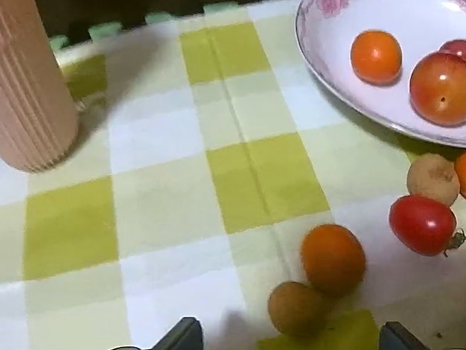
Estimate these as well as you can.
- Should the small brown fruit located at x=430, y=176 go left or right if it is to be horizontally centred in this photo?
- Left.
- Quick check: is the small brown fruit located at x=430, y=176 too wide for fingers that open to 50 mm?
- No.
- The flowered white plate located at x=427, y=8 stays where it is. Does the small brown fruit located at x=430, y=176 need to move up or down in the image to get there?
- Up.
